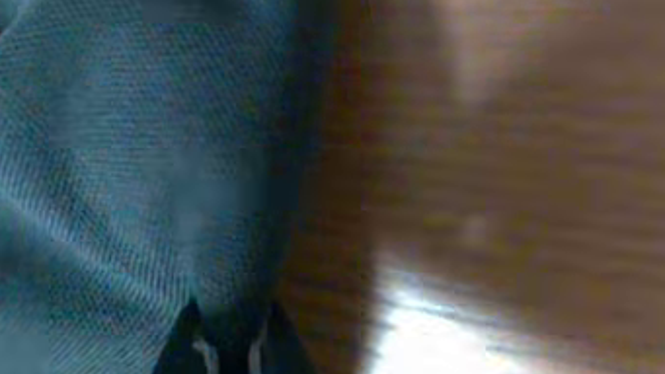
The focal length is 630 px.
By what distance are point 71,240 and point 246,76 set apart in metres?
0.05

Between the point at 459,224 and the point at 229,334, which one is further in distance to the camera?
the point at 459,224

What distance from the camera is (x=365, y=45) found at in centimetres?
11.8

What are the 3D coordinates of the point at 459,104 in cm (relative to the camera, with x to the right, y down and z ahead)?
(2.2, -1.5, 11.6)

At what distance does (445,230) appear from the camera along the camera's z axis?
12.0 centimetres

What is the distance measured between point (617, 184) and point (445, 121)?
0.094ft

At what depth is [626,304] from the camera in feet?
0.38

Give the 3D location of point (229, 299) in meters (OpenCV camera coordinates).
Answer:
(-0.016, 0.017, 0.098)

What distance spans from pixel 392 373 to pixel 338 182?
0.04m

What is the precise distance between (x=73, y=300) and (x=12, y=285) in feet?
0.05

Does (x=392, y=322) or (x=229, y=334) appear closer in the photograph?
(x=229, y=334)

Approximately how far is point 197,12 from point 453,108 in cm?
4.9

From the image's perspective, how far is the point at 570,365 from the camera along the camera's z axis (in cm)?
11.8

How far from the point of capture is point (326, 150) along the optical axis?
0.404 ft

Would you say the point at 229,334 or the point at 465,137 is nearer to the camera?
the point at 229,334

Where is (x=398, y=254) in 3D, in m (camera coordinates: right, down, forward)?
(0.012, 0.012, 0.123)

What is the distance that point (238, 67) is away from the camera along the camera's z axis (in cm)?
11.1

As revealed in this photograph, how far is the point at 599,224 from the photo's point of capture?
0.372ft

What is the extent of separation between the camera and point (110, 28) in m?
0.11

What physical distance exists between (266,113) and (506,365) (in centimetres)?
6.1

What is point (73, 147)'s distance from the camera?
11.9 centimetres
